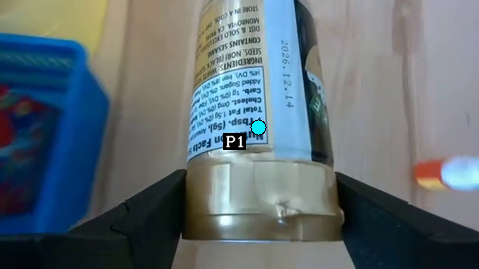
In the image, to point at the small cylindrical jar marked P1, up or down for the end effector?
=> Up.
